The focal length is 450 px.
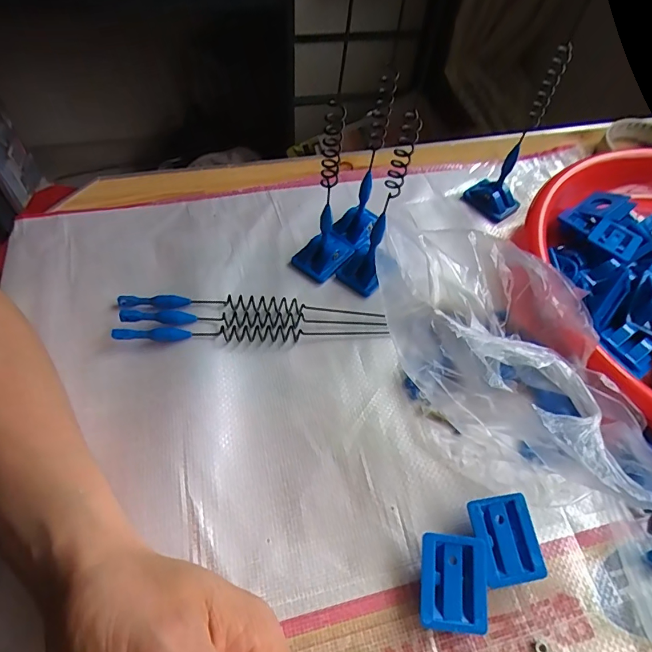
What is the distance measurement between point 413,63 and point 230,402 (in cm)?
110.8

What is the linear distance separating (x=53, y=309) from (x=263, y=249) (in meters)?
0.17

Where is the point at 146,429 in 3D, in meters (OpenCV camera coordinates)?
(-0.114, 0.065, 0.283)

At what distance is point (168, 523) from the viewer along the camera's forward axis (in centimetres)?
25.3

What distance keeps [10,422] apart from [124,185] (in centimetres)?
25.9

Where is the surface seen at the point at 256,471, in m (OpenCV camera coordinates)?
(-0.043, 0.090, 0.275)

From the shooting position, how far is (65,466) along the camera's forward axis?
21.4cm

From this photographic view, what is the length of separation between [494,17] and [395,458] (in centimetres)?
104.9

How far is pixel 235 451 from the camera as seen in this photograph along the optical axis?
0.28m

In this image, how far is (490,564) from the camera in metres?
0.24

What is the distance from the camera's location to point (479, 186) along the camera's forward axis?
1.416 ft

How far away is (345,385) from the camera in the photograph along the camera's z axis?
310mm

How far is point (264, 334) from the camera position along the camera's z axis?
32.9cm

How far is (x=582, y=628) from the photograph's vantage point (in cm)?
24.1

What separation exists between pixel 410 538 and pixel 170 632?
0.486 feet

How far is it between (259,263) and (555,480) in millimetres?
259

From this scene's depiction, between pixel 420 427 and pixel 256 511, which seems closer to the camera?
pixel 256 511

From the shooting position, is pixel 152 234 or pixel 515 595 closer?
pixel 515 595

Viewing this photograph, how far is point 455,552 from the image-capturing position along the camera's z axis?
0.799ft

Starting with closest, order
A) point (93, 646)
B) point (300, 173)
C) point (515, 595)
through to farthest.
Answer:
point (93, 646) → point (515, 595) → point (300, 173)

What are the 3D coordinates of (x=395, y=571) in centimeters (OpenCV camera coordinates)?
(3.9, 13.8, 25.1)

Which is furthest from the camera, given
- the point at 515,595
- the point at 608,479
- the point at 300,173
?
the point at 300,173

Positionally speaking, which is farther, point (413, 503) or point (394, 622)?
point (413, 503)
